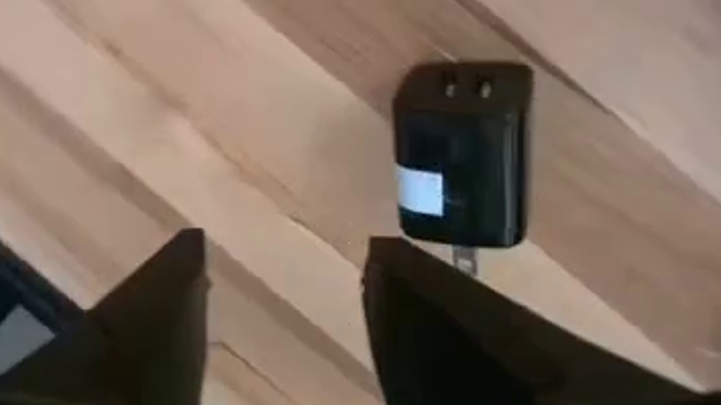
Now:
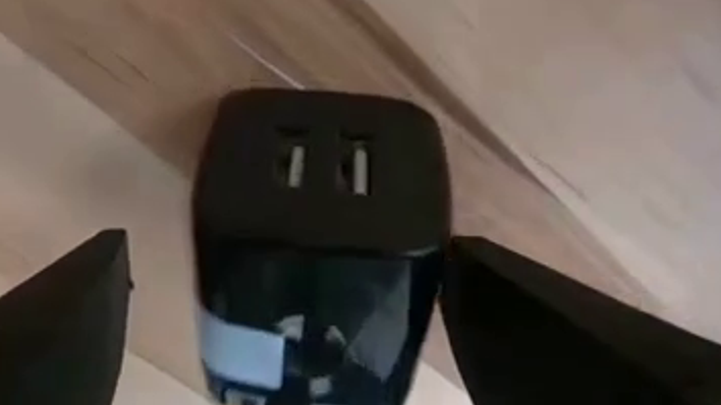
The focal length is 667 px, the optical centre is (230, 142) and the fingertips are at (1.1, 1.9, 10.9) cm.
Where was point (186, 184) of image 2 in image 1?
[387, 127]
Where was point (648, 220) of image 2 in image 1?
[691, 135]
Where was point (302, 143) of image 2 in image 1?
[453, 83]
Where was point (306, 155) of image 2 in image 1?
[455, 88]
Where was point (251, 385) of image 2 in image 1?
[425, 214]
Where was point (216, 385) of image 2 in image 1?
[405, 220]
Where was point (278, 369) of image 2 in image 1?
[439, 199]
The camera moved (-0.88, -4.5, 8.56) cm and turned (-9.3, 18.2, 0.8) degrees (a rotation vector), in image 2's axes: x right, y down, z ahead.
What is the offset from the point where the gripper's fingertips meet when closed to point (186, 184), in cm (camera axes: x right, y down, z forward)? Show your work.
Match in image 1: (387, 127)
Lens distortion: small
With the camera's turn undone = (387, 127) rotated by (9.3, -18.2, -0.8) degrees = (172, 17)
Parallax in y = 17 - 184 = -167 px
Pixels from centre = 17 - 142 = -125 px
Depth = (focal length · move down - pixels from centre · move ahead) / parallax = (667 · (-4.5) - (-125) · 8.56) / (-167) = (-3001.5 - (-1070)) / (-167) = -1931.5 / (-167) = 11.6 cm
Right of the camera = (x - centre x) · depth / focal length = (186 - 230) · 11.6 / 667 = -0.8 cm
Down from the camera = (y - centre y) · depth / focal length = (184 - 142) · 11.6 / 667 = 0.7 cm
From the fingertips = (right, down, depth) - fingertips = (-0.8, 0.7, 11.6) - (1.1, 1.9, 10.9) = (-1.9, -1.2, 0.7) cm
Between the fingers? maybe
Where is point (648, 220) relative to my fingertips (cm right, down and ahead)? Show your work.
Match in image 1: (691, 135)
Lens distortion: small
With the camera's turn undone = (691, 135) rotated by (9.3, -18.2, -0.8) degrees = (430, 29)
Parallax in x = 430 - 648 = -218 px
Pixels from centre = 430 - 230 = 200 px
Depth = (focal length · move right - pixels from centre · move ahead) / parallax = (667 · (-0.88) - 200 · 8.56) / (-218) = (-586.96 - 1712) / (-218) = -2298.96 / (-218) = 10.5 cm
Right of the camera = (x - centre x) · depth / focal length = (648 - 230) · 10.5 / 667 = 6.6 cm
Down from the camera = (y - centre y) · depth / focal length = (220 - 142) · 10.5 / 667 = 1.2 cm
From the fingertips = (right, down, depth) - fingertips = (6.6, 1.2, 10.5) - (1.1, 1.9, 10.9) = (5.5, -0.7, -0.4) cm
Between the fingers? no
